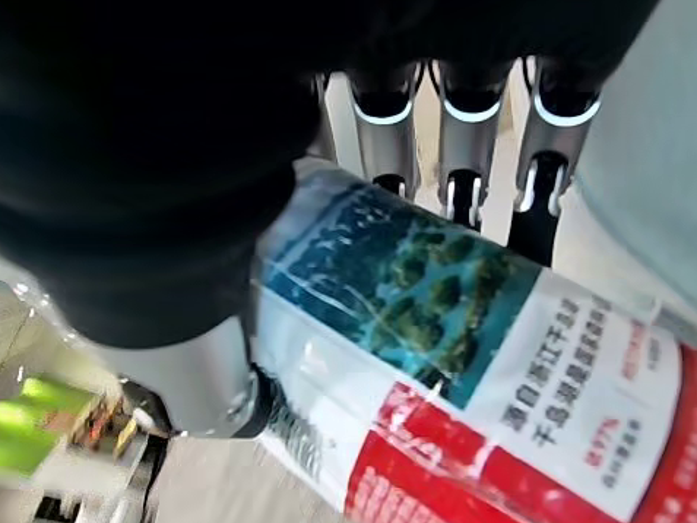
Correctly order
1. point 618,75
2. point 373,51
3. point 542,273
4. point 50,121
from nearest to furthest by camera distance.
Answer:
point 50,121
point 373,51
point 542,273
point 618,75

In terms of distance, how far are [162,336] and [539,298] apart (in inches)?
2.70

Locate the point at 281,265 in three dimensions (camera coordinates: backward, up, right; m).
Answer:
(-0.098, -0.001, -0.014)

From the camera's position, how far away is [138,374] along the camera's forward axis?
0.079 m

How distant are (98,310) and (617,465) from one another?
8.1cm

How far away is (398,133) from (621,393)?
0.334ft

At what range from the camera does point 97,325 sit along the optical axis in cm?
6.7

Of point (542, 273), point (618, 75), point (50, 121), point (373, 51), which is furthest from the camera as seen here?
point (618, 75)

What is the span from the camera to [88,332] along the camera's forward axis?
70 millimetres

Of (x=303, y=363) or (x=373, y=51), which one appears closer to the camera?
(x=373, y=51)

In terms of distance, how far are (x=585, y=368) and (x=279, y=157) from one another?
0.208ft

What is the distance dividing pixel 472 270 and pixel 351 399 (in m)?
0.035

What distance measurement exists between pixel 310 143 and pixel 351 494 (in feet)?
0.223

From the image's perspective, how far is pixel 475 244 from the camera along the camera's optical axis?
9.6cm

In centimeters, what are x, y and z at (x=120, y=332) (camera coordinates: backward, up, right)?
(-7.0, -1.1, -3.4)

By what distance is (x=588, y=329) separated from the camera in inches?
3.32

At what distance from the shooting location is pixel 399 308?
0.088 metres

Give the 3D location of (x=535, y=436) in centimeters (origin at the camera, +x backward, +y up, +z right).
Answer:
(-7.4, -2.9, 3.2)

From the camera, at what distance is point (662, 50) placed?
35.1cm

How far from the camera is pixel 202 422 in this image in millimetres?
95

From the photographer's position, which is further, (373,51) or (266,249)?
(266,249)

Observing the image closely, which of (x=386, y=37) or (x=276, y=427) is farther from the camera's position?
(x=276, y=427)

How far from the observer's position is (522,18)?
66mm
